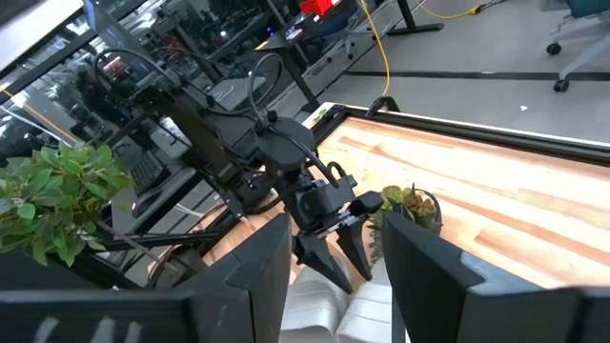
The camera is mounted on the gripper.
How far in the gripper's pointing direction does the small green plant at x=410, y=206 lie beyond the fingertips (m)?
0.301 metres
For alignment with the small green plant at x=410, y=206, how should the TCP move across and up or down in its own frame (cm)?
right: 13.1 centimetres, down: 14.6 centimetres
